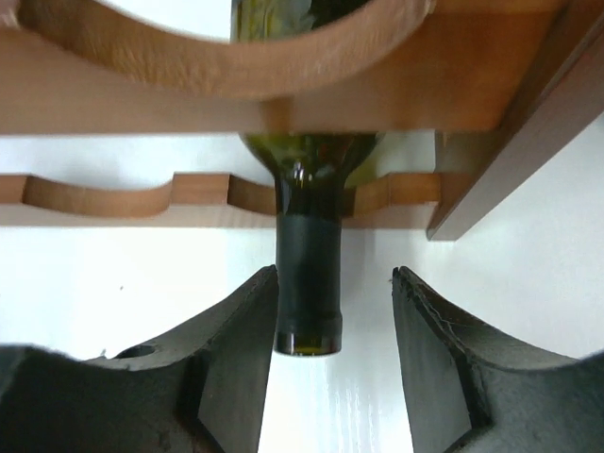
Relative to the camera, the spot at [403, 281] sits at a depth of 0.121 metres.
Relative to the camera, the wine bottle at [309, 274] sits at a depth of 0.161 metres.
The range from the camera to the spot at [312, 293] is 0.159 metres.
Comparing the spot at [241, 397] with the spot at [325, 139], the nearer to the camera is the spot at [241, 397].
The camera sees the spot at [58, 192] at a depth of 0.206 metres.
